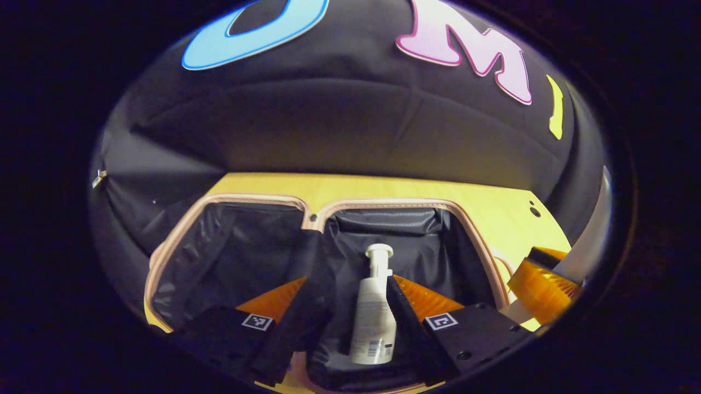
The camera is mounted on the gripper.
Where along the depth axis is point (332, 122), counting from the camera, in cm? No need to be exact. 29 cm
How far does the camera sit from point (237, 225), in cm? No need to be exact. 25 cm
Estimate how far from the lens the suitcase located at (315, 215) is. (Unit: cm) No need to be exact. 25 cm
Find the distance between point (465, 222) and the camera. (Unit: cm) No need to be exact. 23 cm
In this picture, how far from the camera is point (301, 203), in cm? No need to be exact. 28 cm
